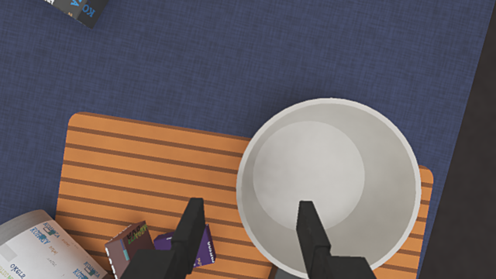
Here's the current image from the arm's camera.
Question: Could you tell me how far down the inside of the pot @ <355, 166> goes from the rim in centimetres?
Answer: 5.2

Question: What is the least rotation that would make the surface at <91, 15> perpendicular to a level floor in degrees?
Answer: 0

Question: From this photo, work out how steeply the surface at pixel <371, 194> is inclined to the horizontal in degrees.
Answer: 70

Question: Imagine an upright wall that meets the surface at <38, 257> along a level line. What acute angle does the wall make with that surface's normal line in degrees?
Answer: 57

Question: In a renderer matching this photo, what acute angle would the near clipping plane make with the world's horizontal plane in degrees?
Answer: 1

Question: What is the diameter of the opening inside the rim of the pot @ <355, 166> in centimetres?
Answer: 13.5

